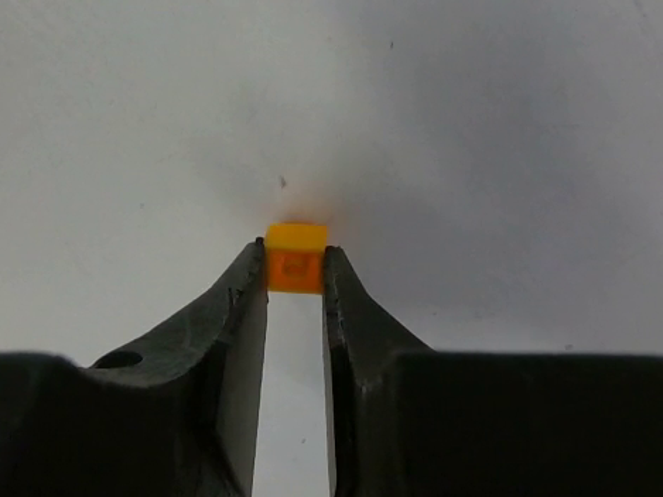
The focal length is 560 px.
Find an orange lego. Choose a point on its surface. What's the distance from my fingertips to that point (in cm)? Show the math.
Where the fingertips would meet: at (295, 258), depth ≈ 14.9 cm
Orange lego: at (296, 247), depth ≈ 14.6 cm
Forward = object depth - fingertip depth = 14.6 - 14.9 = -0.3 cm
Right of the fingertips ≈ 0.0 cm
Down from the fingertips ≈ -0.3 cm
Distance = √(forward² + right² + down²) = √((-0.3)² + 0.0² + (-0.3)²) = 0.4 cm
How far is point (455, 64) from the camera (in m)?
0.12
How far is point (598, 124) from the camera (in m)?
0.13
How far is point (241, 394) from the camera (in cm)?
9.2
